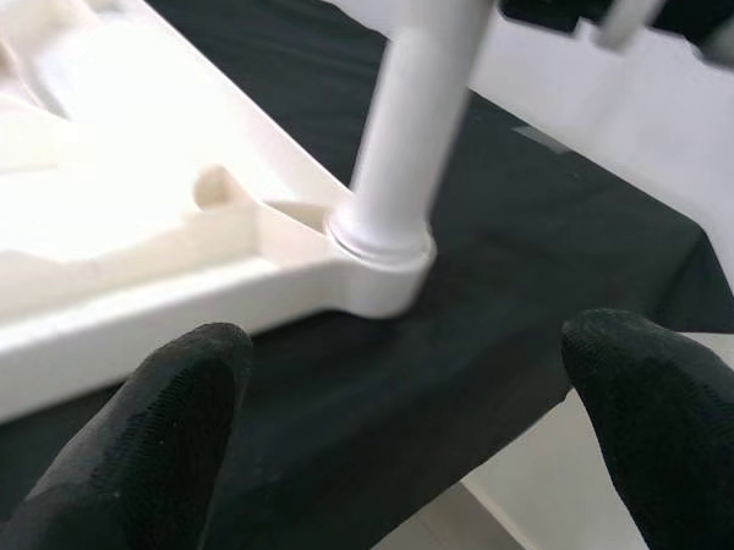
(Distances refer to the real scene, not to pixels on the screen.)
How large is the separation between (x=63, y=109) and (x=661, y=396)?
14.76 inches

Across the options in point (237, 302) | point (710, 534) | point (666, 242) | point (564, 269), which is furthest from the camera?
point (666, 242)

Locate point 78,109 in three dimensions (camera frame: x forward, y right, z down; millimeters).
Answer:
(336, -194, -111)

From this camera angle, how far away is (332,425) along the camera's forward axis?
0.701 ft

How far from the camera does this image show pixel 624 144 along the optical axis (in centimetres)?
51.7

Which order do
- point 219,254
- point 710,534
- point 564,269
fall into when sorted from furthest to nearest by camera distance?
point 564,269, point 219,254, point 710,534

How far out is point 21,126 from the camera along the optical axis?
279 millimetres

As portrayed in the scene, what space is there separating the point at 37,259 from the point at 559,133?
521 millimetres

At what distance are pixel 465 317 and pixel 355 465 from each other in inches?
4.23

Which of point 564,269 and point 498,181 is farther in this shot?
point 498,181

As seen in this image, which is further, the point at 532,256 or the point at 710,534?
the point at 532,256

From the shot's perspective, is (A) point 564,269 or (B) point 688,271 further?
(B) point 688,271

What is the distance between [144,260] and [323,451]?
0.122m

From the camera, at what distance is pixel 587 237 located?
0.394m

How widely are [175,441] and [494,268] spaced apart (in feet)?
0.929

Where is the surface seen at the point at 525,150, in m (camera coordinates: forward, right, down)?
(0.494, 0.158, -0.124)

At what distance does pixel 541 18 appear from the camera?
0.184 meters

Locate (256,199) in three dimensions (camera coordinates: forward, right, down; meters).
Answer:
(0.260, -0.058, -0.039)

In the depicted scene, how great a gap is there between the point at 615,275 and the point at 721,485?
0.336 meters

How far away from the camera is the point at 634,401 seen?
0.077 meters

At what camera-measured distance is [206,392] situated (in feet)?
0.257

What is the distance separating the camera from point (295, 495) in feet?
0.649

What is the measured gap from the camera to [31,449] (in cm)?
17.6
